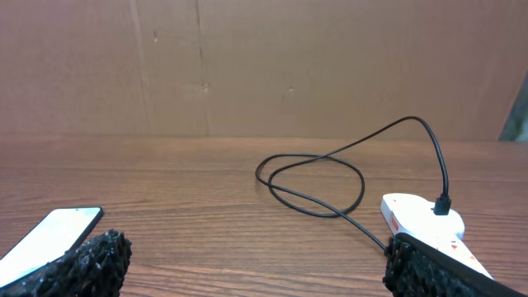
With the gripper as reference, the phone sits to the left.
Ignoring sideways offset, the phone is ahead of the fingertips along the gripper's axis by 20.2 cm.
